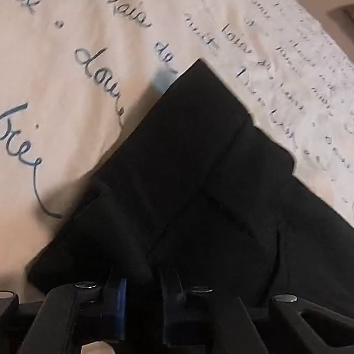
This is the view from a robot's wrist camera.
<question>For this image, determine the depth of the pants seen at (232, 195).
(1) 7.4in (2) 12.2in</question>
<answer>1</answer>
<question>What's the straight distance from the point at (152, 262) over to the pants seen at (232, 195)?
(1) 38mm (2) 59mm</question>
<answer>2</answer>
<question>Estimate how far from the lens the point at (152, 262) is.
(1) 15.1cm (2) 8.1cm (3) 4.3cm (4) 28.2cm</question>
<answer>1</answer>
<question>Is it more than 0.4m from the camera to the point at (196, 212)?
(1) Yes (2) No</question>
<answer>2</answer>
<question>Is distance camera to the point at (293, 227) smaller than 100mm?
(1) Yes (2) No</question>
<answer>2</answer>
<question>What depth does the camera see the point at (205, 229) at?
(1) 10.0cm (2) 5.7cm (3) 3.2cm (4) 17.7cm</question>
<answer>4</answer>
